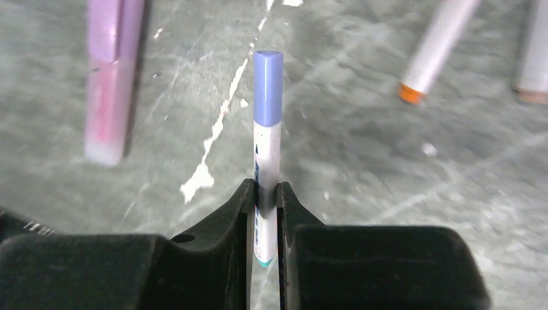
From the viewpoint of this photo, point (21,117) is 191 mm away.
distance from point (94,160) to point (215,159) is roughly 80 mm
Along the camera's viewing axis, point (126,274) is 34 mm out.
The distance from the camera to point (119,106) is 164 mm.
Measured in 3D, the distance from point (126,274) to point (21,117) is 227 mm.
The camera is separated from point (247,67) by 154 mm.
